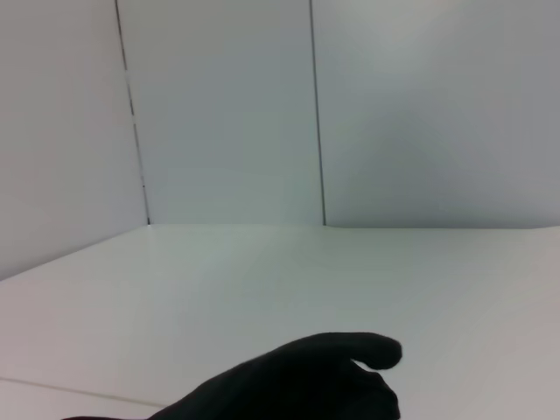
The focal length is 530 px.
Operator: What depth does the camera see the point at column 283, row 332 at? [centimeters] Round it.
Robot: 54cm
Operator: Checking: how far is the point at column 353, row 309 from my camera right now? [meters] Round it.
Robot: 0.58m
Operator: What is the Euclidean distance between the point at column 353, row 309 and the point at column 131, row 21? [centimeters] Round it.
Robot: 74cm
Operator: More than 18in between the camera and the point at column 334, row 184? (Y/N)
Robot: Y
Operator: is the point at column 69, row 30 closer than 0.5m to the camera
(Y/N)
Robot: N
